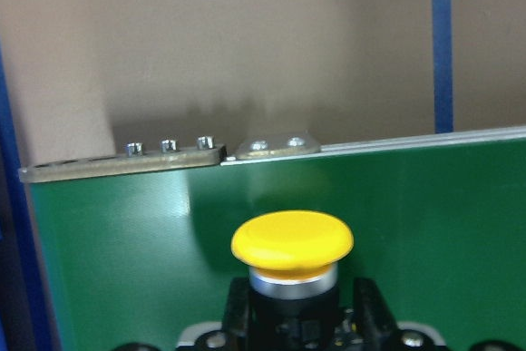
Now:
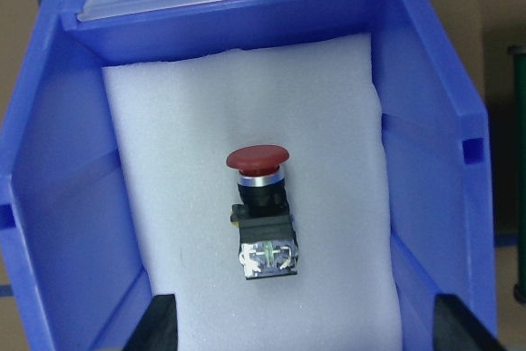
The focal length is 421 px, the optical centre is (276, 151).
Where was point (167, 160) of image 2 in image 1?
out of view
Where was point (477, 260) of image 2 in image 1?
out of view
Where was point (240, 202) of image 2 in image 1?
out of view
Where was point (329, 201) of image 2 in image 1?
out of view
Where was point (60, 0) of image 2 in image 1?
out of view
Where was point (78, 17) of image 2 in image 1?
out of view
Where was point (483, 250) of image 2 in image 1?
out of view
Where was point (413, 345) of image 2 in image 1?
out of view
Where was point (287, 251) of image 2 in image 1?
out of view
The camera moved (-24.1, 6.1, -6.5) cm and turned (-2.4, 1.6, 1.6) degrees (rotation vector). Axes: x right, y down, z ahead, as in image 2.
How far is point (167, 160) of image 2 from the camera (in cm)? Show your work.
Same point in image 1: out of view, so can't triangulate
Depth by eye: about 27.7 cm
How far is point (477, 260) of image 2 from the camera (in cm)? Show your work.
Same point in image 1: out of view, so can't triangulate
Depth by eye: about 17.7 cm
